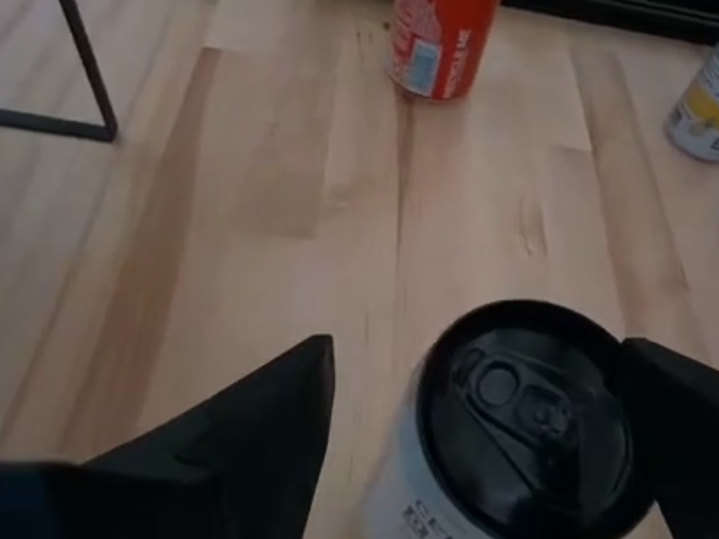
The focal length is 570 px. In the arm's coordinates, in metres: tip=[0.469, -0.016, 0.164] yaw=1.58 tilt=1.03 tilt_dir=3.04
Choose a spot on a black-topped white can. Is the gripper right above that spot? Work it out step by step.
Black-topped white can: at (525, 432)
Where the gripper would land: (476, 400)
Offset right in the picture ≈ 0.011 m
Offset up in the picture ≈ -0.007 m
Picture right, in the arm's axes = (cos(yaw), sin(yaw)) = (cos(1.58), sin(1.58)) = (-0.009, 1.000)
Picture up, in the arm's axes = (-sin(yaw), cos(yaw)) = (-1.000, -0.009)
Move = offset right * picture right + offset up * picture up = 0.011 * (-0.009, 1.000) + (-0.007) * (-1.000, -0.009) = (0.007, 0.011) m
New position = tip + move = (0.469, -0.016) + (0.007, 0.011) = (0.476, -0.005) m
Distance to move = sqrt(0.007^2 + 0.011^2) = 0.013 m
Lined up (within 0.02 m)? 0.013 < 0.02, so yes
